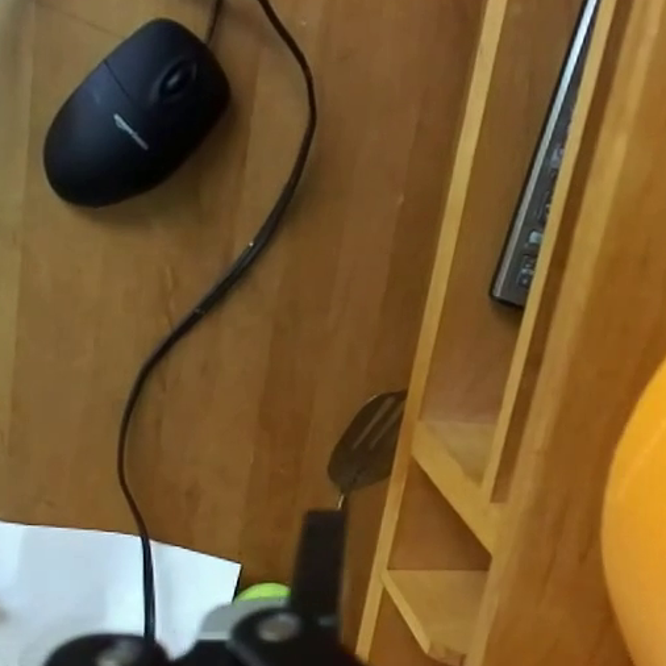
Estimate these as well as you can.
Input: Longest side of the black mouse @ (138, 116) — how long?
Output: about 0.108 metres
